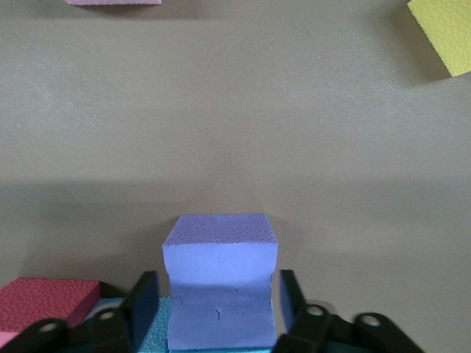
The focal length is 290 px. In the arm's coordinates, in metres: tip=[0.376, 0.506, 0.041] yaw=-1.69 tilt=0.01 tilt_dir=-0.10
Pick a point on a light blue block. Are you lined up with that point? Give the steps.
Light blue block: pixel (158, 331)
Going straight down, the gripper lands at: (218, 281)
Error right in the picture ≈ -0.040 m
Error up in the picture ≈ -0.039 m
Picture right, in the arm's axes = (cos(yaw), sin(yaw)) = (cos(-1.69), sin(-1.69)) = (-0.119, -0.993)
Picture up, in the arm's axes = (-sin(yaw), cos(yaw)) = (0.993, -0.119)
Move = error right × picture right + error up × picture up = -0.040 × (-0.119, -0.993) + (-0.039) × (0.993, -0.119) = (-0.034, 0.044) m
New position = tip + move = (0.376, 0.506) + (-0.034, 0.044) = (0.342, 0.550) m
Distance to move = √((-0.034)² + 0.044²) = 0.056 m
Lined up (within 0.02 m)? 0.056 ≥ 0.02, so no
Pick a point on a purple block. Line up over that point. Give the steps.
Purple block: pixel (219, 272)
Going straight down, the gripper lands at: (218, 281)
Error right in the picture ≈ 0.002 m
Error up in the picture ≈ 0.015 m
Picture right, in the arm's axes = (cos(yaw), sin(yaw)) = (cos(-1.69), sin(-1.69)) = (-0.119, -0.993)
Picture up, in the arm's axes = (-sin(yaw), cos(yaw)) = (0.993, -0.119)
Move = error right × picture right + error up × picture up = 0.002 × (-0.119, -0.993) + 0.015 × (0.993, -0.119) = (0.015, -0.004) m
New position = tip + move = (0.376, 0.506) + (0.015, -0.004) = (0.391, 0.502) m
Distance to move = √(0.015² + (-0.004)²) = 0.016 m
Already lined up (within 0.02 m)? 0.016 < 0.02, so yes
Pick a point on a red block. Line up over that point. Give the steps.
Red block: pixel (44, 301)
Going straight down, the gripper lands at: (218, 281)
Error right in the picture ≈ -0.112 m
Error up in the picture ≈ -0.020 m
Picture right, in the arm's axes = (cos(yaw), sin(yaw)) = (cos(-1.69), sin(-1.69)) = (-0.119, -0.993)
Picture up, in the arm's axes = (-sin(yaw), cos(yaw)) = (0.993, -0.119)
Move = error right × picture right + error up × picture up = -0.112 × (-0.119, -0.993) + (-0.020) × (0.993, -0.119) = (-0.007, 0.114) m
New position = tip + move = (0.376, 0.506) + (-0.007, 0.114) = (0.369, 0.620) m
Distance to move = √((-0.007)² + 0.114²) = 0.114 m
Already lined up (within 0.02 m)? 0.114 ≥ 0.02, so no
